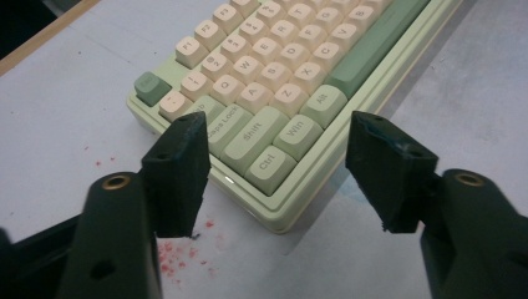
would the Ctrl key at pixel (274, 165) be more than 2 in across no
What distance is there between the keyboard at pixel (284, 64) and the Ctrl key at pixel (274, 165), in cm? Estimated: 7.0 cm.
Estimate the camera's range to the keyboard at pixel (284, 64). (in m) Roughly 0.168 m.
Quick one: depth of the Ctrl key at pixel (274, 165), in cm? Looks like 13.4 cm.
